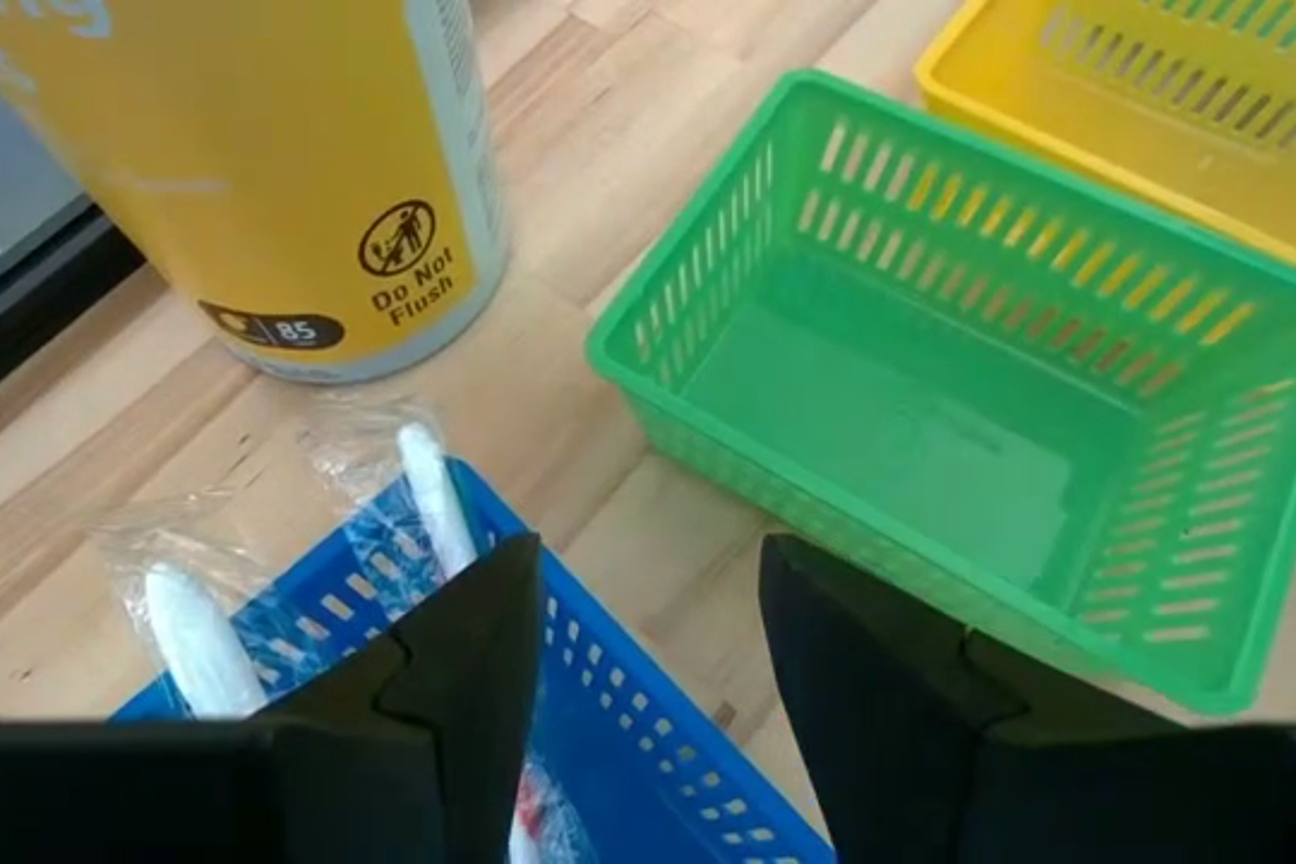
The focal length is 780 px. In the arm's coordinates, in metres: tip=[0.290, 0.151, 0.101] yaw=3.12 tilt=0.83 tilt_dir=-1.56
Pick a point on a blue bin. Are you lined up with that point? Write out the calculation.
Blue bin: pixel (610, 735)
Spot straight below the gripper: (647, 649)
Error right in the picture ≈ -0.008 m
Error up in the picture ≈ -0.011 m
Picture right, in the arm's axes = (cos(yaw), sin(yaw)) = (cos(3.12), sin(3.12)) = (-1.000, 0.022)
Picture up, in the arm's axes = (-sin(yaw), cos(yaw)) = (-0.022, -1.000)
Move = error right × picture right + error up × picture up = -0.008 × (-1.000, 0.022) + (-0.011) × (-0.022, -1.000) = (0.008, 0.011) m
New position = tip + move = (0.290, 0.151) + (0.008, 0.011) = (0.298, 0.162) m
Length of the move = √(0.008² + 0.011²) = 0.014 m
Lined up (within 0.02 m)? 0.014 < 0.02, so yes
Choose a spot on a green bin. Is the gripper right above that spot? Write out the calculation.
Green bin: pixel (963, 457)
Spot straight below the gripper: (647, 649)
Error right in the picture ≈ 0.097 m
Error up in the picture ≈ 0.066 m
Picture right, in the arm's axes = (cos(yaw), sin(yaw)) = (cos(3.12), sin(3.12)) = (-1.000, 0.022)
Picture up, in the arm's axes = (-sin(yaw), cos(yaw)) = (-0.022, -1.000)
Move = error right × picture right + error up × picture up = 0.097 × (-1.000, 0.022) + 0.066 × (-0.022, -1.000) = (-0.098, -0.064) m
New position = tip + move = (0.290, 0.151) + (-0.098, -0.064) = (0.192, 0.087) m
Length of the move = √((-0.098)² + (-0.064)²) = 0.117 m
Lined up (within 0.02 m)? 0.117 ≥ 0.02, so no
